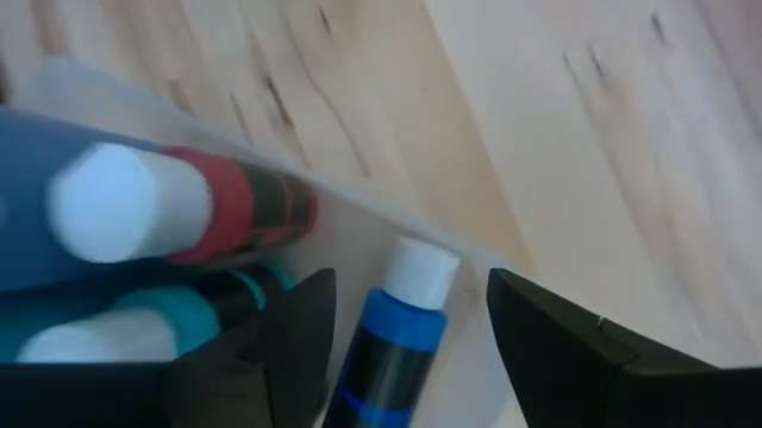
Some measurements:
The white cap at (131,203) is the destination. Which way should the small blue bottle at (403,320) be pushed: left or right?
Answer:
left
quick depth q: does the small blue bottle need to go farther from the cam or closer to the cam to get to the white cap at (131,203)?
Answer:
closer
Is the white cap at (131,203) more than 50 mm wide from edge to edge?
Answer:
no
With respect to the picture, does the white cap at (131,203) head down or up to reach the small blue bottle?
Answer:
down
